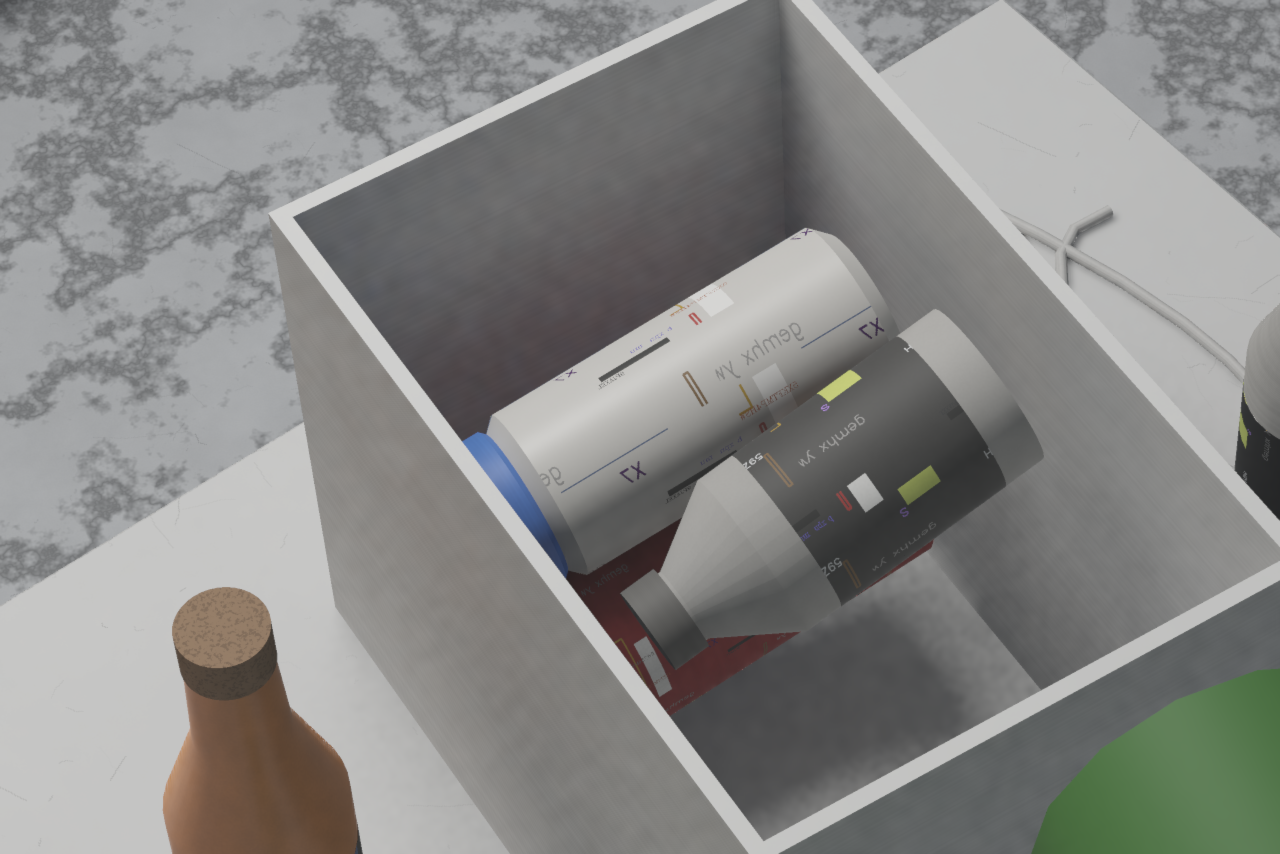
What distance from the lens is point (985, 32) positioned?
1.757m

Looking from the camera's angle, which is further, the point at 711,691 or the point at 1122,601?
the point at 711,691

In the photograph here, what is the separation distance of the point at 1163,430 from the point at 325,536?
343mm

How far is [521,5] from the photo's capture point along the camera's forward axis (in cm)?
271.7

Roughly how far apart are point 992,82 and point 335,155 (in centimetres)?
96.4

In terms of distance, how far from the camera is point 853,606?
1.579 metres

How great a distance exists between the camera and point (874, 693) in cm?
155.5

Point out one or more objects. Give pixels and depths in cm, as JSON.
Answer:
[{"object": "jar", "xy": [679, 399], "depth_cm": 141.6}]

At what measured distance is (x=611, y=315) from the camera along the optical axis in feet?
5.091

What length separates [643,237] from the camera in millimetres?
1530

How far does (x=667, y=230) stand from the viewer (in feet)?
5.036

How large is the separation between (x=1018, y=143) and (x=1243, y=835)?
2.284 feet

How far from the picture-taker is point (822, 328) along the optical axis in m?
1.424

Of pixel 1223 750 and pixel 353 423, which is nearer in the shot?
pixel 1223 750

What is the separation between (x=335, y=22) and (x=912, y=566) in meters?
1.202

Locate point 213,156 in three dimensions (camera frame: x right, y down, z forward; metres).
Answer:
(-0.261, -0.165, 2.650)

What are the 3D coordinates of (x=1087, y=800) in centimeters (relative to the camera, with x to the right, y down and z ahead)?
(11.2, 9.3, 108.5)
